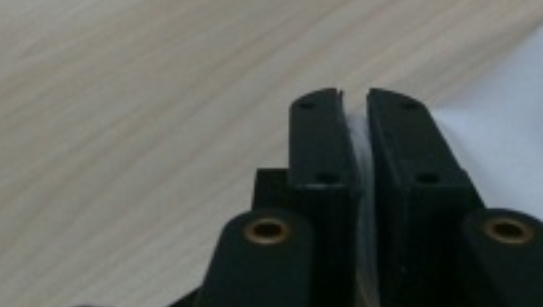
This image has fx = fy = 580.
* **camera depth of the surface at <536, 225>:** 0.070 m
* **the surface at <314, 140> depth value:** 0.089 m
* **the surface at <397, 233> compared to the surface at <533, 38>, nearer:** the surface at <397, 233>
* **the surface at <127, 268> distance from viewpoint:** 0.221 m
